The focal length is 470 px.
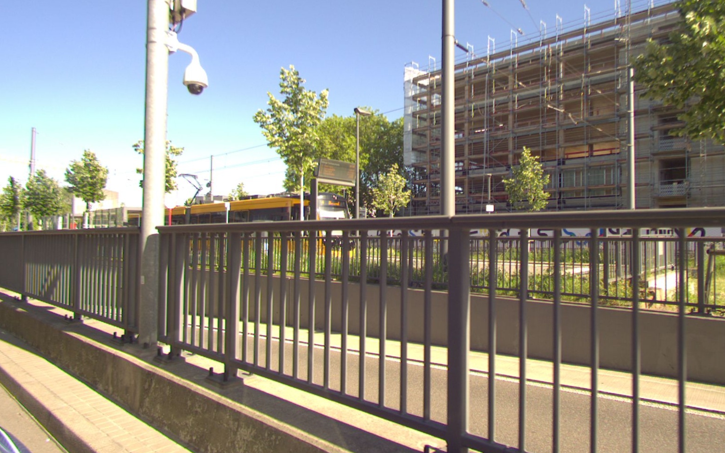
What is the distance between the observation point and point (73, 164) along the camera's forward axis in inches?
1072

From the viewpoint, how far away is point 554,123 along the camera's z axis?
44.5 metres

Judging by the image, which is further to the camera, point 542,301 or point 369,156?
point 369,156

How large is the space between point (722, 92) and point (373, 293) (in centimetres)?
672

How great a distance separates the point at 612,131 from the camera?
43827 mm

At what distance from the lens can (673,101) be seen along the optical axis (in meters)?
6.90

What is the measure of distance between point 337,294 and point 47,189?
108 ft

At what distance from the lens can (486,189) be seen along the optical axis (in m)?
59.8

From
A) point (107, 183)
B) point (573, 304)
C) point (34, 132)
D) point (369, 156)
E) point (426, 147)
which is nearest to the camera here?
point (573, 304)

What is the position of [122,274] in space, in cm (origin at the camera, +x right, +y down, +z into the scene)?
(-211, 41, 427)

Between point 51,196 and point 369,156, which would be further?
point 369,156

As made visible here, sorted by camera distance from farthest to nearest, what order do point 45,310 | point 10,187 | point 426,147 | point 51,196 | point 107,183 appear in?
point 426,147, point 10,187, point 51,196, point 107,183, point 45,310

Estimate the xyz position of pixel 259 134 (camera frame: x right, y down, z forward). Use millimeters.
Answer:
(-2859, -2509, 13289)

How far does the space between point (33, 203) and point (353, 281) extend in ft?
110

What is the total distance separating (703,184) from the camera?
35.6 metres

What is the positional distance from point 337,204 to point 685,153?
3116 cm

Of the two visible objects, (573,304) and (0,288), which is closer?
(573,304)

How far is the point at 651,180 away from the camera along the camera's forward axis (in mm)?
38336

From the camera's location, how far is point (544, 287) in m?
8.09

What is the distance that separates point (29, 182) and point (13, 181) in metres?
9.93

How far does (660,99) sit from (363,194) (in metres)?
55.7

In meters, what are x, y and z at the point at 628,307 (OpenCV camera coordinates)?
(3.80, 1.13, 6.48)

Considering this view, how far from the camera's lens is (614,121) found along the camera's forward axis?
133 feet
